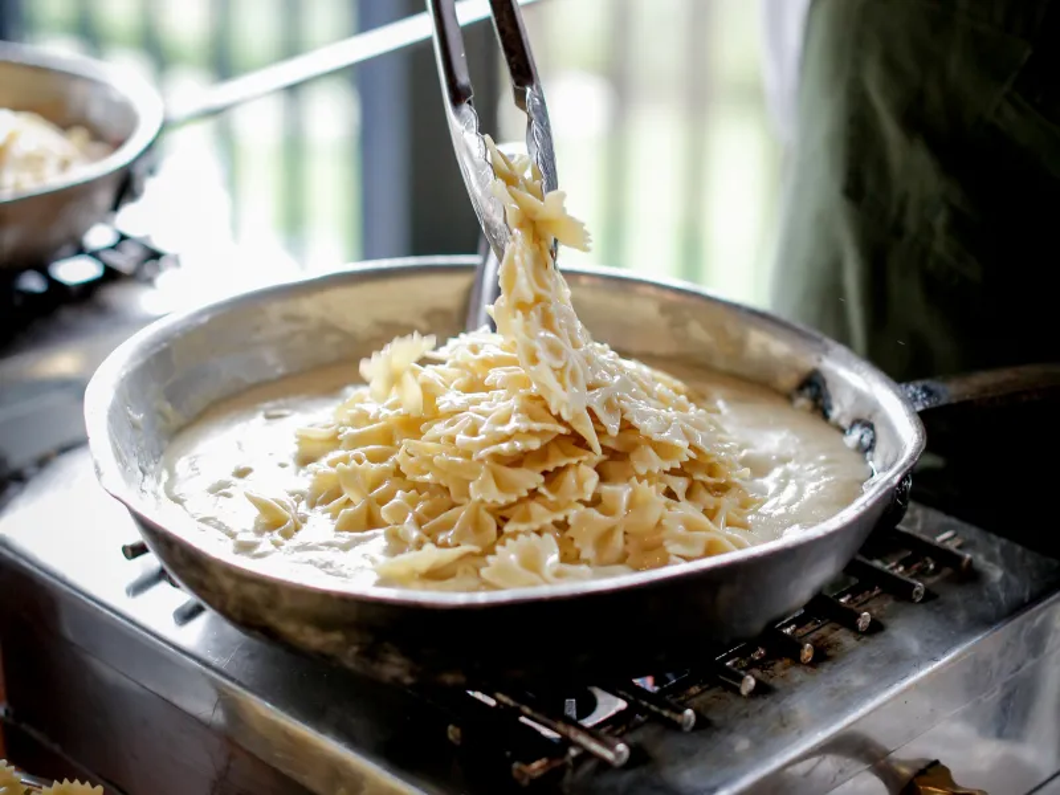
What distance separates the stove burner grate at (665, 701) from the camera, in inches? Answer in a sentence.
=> The distance between the lens and the stove burner grate at (665, 701) is 30.8 in.
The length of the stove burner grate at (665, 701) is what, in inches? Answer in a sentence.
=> Taking its longest dimension, the stove burner grate at (665, 701) measures about 13.0 in.
